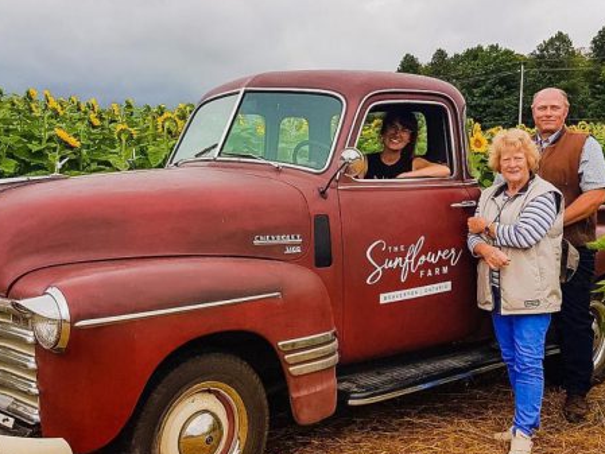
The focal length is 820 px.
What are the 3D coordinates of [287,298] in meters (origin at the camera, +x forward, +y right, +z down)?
(3.70, -0.07, 0.32)

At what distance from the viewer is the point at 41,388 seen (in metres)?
3.05

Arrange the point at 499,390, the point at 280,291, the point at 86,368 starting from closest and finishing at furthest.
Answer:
the point at 86,368 → the point at 280,291 → the point at 499,390

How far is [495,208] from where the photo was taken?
4.38 m

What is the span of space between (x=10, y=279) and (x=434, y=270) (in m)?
2.35

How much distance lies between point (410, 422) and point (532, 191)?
1.55 m

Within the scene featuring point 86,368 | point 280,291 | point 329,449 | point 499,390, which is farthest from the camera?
point 499,390

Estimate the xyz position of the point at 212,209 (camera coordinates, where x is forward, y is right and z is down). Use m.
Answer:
(3.71, -0.41, -0.08)

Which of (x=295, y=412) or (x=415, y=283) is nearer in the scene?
(x=295, y=412)

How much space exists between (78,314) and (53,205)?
24.3 inches

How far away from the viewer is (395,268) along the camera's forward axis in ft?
14.4

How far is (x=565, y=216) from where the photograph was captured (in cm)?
465

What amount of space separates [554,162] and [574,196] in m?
0.23

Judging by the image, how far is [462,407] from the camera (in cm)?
516

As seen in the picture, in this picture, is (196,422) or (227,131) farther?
(227,131)

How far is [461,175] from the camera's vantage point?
4870mm

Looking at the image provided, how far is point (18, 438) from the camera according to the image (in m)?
2.97

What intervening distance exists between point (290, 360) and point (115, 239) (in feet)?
3.14

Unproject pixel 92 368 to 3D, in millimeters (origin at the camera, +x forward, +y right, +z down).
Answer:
(3036, -784, 527)

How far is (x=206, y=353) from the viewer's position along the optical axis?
3.46 metres

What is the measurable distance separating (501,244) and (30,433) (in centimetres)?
246

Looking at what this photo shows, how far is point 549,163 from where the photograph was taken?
4.85 m
